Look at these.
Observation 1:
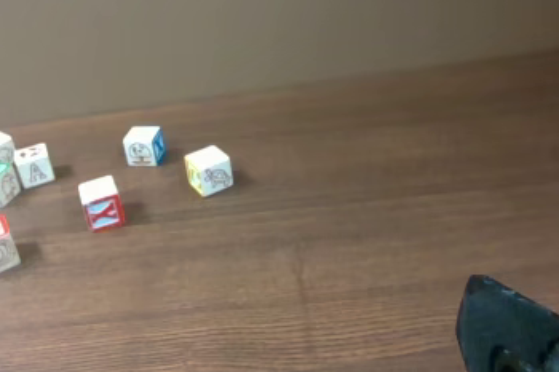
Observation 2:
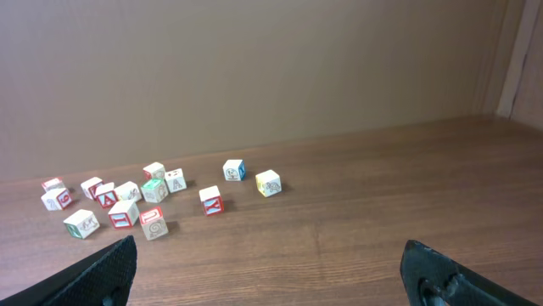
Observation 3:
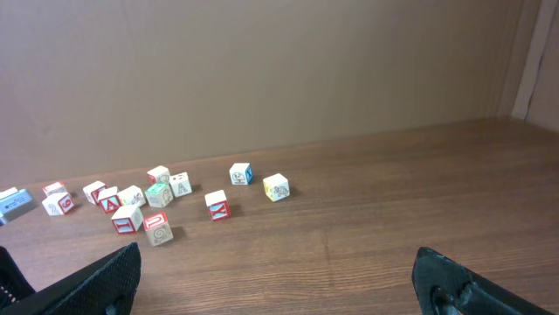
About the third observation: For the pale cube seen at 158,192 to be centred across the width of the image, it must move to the right.
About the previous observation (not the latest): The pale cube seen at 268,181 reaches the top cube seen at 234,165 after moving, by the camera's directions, 0.062 m to the left, 0.023 m up and 0.059 m forward.
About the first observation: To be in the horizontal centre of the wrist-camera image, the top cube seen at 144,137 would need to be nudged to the right.
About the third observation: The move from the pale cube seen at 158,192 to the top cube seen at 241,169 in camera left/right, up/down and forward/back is 0.135 m to the right, 0.038 m up and 0.033 m forward.
